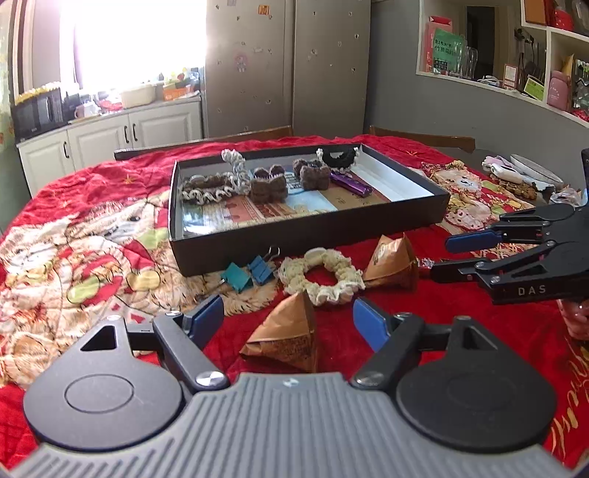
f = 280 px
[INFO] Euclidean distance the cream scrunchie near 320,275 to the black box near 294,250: 3.6 cm
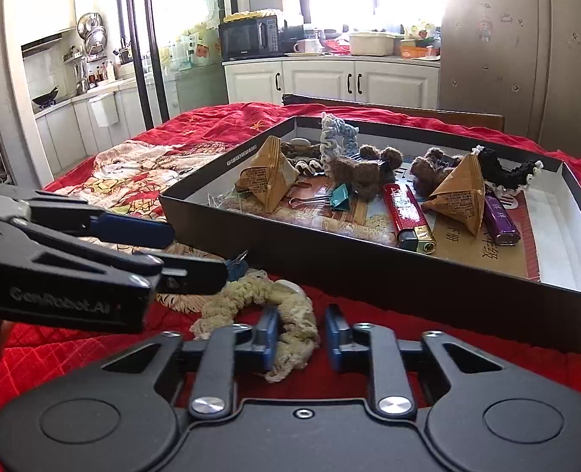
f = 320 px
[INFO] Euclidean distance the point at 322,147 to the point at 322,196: 4.2 cm
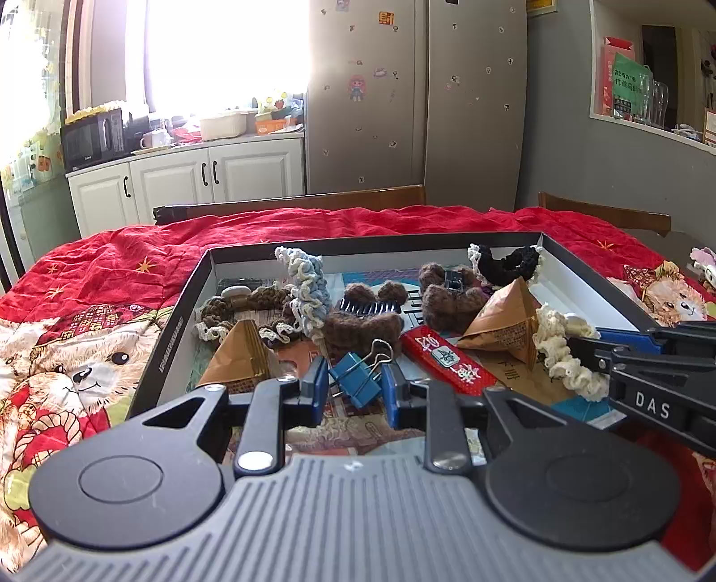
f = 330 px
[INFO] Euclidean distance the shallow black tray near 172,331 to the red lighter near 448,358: 16.1 cm
